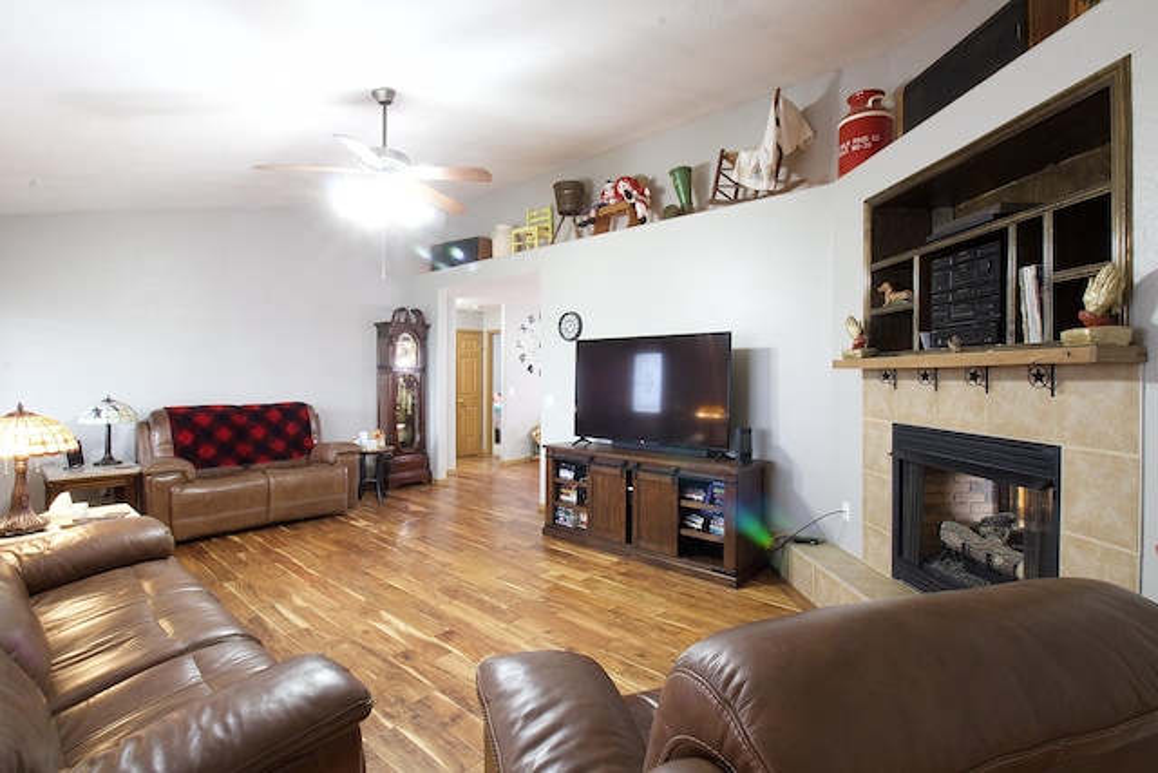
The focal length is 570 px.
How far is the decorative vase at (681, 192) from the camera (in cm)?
421.1
